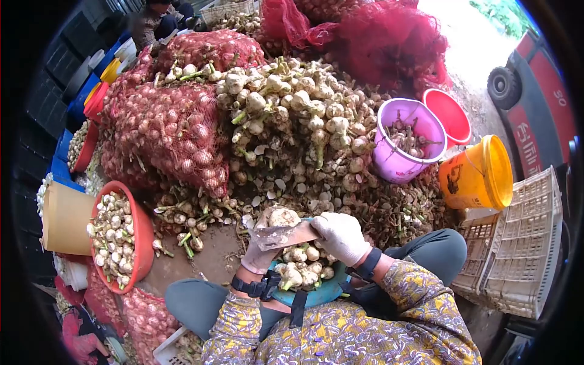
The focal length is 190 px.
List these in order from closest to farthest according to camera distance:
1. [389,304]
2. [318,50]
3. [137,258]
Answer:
[389,304] < [137,258] < [318,50]

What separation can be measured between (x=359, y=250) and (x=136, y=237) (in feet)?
2.668

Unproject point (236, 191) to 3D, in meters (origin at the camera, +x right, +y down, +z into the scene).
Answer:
(-0.251, 0.027, 0.745)

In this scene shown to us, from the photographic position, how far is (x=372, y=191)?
0.686 metres

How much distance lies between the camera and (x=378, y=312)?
1.097 feet

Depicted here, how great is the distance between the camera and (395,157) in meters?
0.524

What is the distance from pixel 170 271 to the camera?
0.670 metres

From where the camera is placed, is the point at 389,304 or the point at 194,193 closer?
the point at 389,304

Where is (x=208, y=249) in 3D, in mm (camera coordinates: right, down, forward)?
(-377, 277, 693)

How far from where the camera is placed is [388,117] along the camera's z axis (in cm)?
60.9

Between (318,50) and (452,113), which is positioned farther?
(318,50)

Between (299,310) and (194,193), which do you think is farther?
(194,193)

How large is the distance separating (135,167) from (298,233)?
2.726 feet

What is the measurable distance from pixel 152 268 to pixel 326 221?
946 mm

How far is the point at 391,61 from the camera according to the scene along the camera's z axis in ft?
2.587

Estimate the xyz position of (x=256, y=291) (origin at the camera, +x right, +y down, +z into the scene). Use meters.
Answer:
(-0.080, 0.207, 0.314)

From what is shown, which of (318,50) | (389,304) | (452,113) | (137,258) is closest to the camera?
(389,304)

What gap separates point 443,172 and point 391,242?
1.298 feet

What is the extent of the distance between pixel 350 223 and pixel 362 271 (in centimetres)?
10.1

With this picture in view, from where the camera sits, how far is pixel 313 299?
1.838ft

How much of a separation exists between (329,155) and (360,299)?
0.453 metres

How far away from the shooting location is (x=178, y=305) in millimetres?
349

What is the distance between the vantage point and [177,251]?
2.282ft
